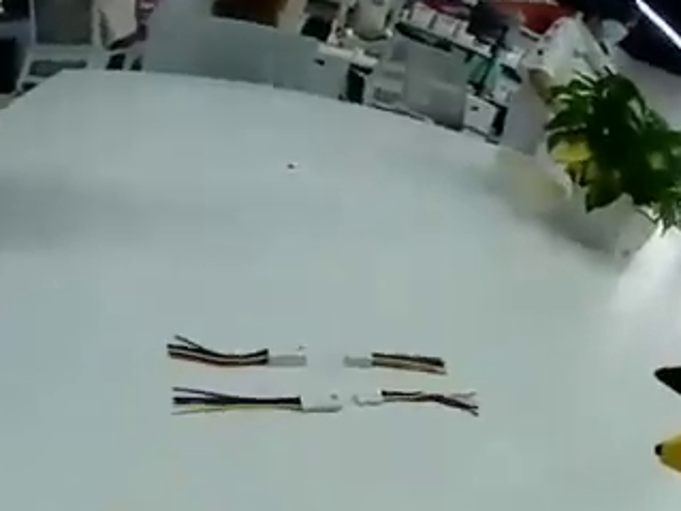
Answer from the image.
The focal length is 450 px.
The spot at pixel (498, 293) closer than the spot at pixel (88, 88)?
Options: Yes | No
Yes
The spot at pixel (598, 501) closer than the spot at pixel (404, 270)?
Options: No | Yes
Yes
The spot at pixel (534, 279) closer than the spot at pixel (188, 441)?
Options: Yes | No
No
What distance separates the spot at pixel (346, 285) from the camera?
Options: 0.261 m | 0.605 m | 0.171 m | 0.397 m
0.397 m
